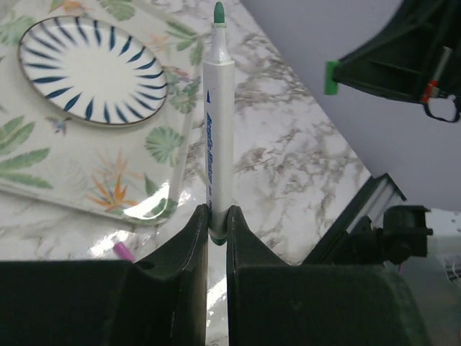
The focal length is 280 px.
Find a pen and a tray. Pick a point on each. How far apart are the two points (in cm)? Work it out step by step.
Pen: pixel (218, 64), depth ≈ 10.3 cm
Tray: pixel (119, 173), depth ≈ 38.5 cm
Difference in the image plane ≈ 15.4 cm
Depth difference = 38.5 - 10.3 = 28.2 cm
Distance = sqrt(difference in the image plane^2 + depth difference^2) = sqrt(15.4^2 + 28.2^2) = 32.1 cm
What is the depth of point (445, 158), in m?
0.681
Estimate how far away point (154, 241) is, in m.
0.375
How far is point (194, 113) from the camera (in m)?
0.515
